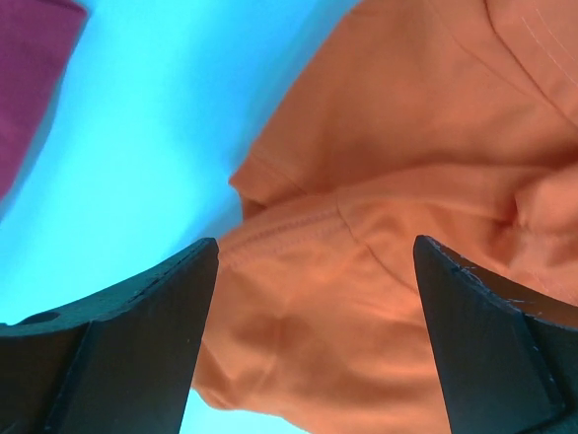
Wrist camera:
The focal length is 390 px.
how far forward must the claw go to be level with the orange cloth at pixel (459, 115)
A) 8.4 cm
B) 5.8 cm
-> B
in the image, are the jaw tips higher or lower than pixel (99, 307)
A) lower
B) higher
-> B
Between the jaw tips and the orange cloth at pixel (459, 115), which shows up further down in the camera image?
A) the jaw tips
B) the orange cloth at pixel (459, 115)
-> A
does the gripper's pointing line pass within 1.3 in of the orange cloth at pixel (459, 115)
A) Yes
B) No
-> B
